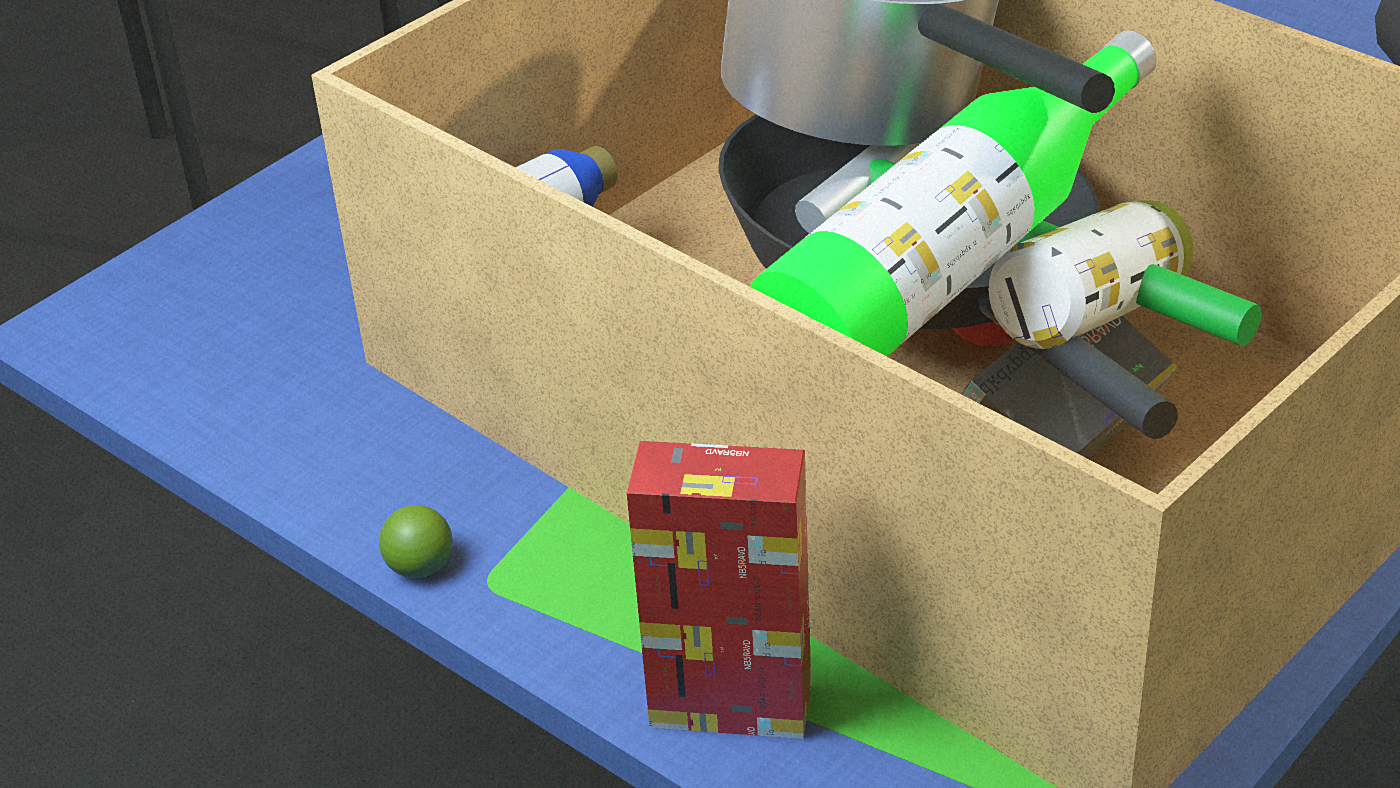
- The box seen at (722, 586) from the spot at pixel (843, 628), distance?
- 4.8 inches
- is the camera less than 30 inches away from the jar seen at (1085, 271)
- No
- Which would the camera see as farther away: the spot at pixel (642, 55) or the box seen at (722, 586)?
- The spot at pixel (642, 55)
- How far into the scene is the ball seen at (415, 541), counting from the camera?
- 48.9 inches
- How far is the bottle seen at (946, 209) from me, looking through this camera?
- 44.9 inches
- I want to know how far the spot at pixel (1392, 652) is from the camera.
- 92.1 inches
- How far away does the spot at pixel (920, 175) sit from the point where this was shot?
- 45.3 inches
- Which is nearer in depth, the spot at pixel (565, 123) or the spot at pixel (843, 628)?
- The spot at pixel (843, 628)
